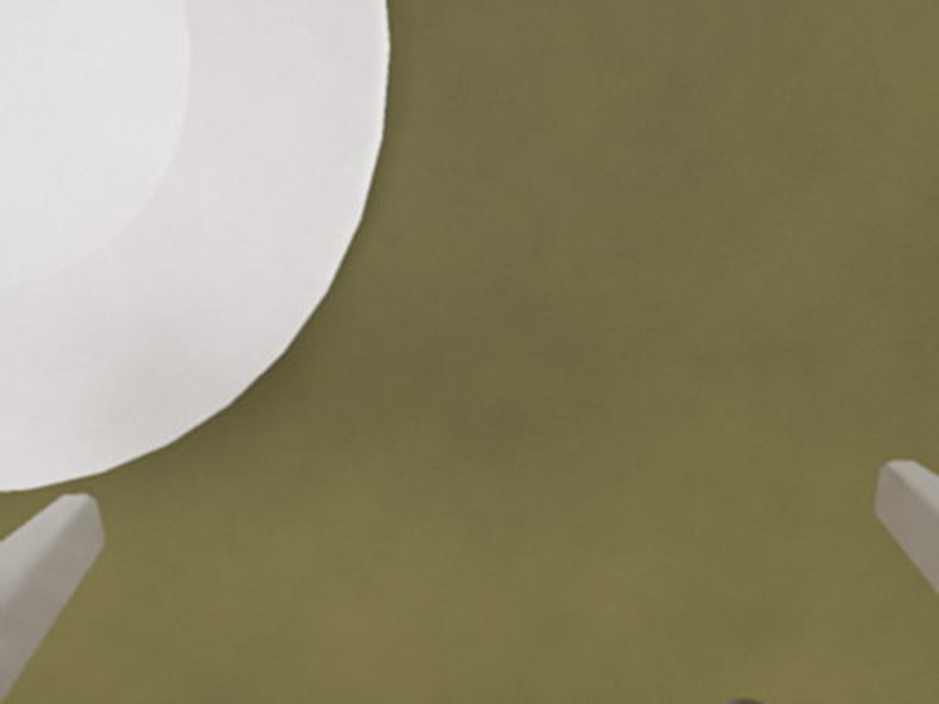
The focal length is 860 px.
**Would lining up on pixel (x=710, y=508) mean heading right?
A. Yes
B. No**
A

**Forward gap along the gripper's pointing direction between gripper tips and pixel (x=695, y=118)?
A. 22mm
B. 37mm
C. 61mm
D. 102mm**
C

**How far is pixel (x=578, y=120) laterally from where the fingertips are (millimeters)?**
right: 17mm

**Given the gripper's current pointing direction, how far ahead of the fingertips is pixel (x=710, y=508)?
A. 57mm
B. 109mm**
A

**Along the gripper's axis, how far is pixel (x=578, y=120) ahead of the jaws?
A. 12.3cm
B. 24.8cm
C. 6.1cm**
C

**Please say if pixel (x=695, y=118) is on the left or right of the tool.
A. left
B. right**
B

